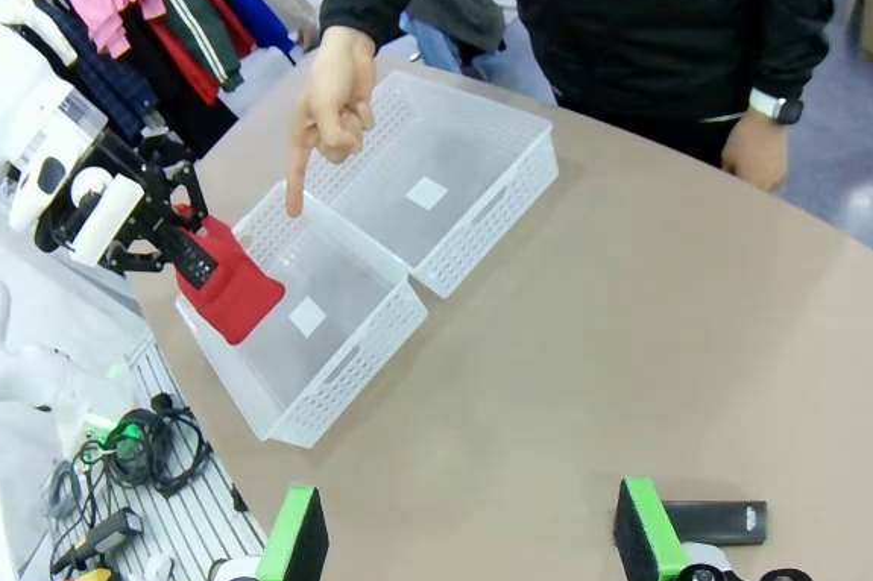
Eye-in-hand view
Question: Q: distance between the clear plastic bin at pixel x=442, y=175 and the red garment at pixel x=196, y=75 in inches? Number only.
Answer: 60.8

